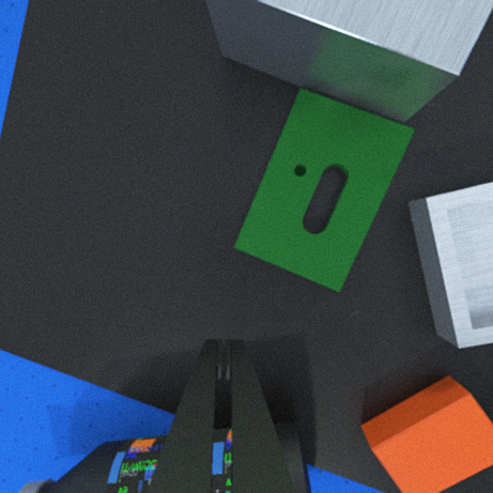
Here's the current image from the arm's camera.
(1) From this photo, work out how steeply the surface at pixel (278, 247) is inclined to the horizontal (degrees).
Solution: 0
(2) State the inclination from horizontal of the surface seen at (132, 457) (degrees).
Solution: 74
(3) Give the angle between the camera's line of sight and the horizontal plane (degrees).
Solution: 85
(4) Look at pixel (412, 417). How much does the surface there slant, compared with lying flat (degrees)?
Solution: 90
